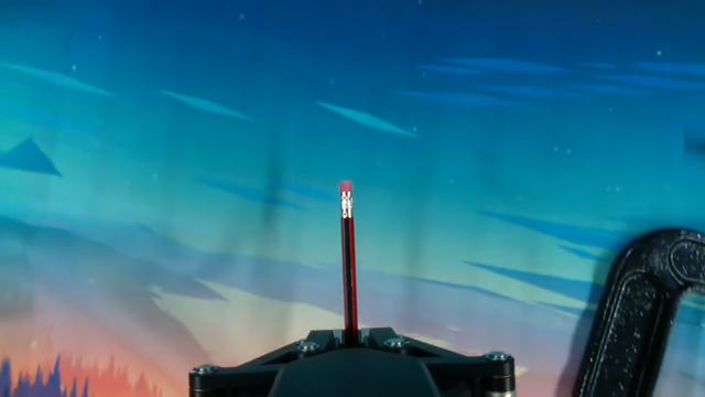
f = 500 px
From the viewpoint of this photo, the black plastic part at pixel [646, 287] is 0.330 m away.
